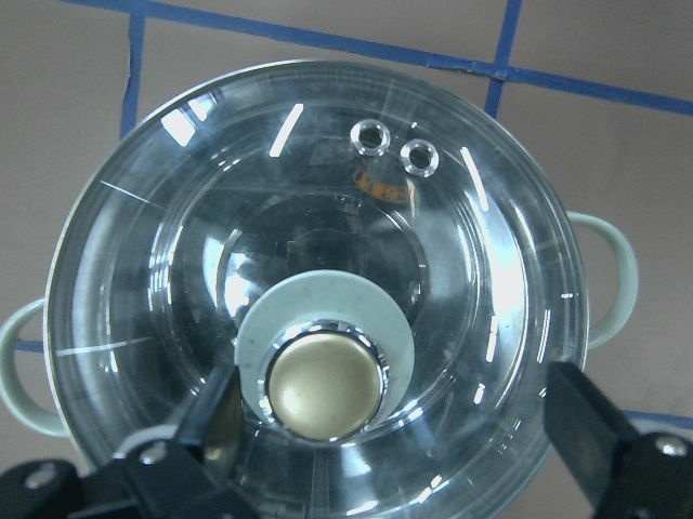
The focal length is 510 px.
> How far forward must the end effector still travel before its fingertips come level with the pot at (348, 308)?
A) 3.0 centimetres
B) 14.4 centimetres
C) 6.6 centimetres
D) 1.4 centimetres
A)
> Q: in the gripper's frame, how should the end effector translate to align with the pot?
left by 1.5 centimetres, then up by 1.4 centimetres
